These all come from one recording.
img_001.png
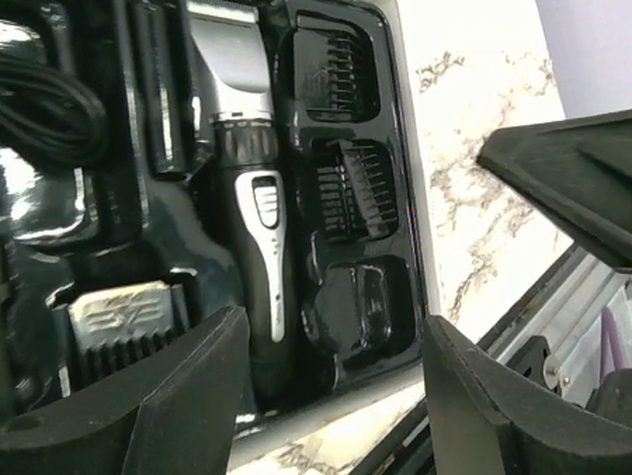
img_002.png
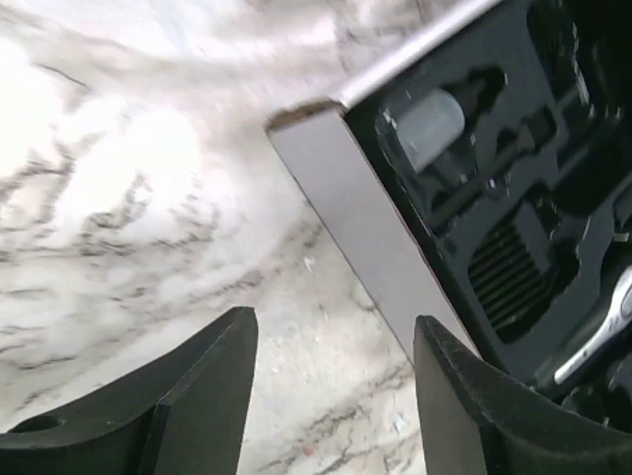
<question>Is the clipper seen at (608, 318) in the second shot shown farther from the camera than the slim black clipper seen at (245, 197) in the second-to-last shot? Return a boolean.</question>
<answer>True</answer>
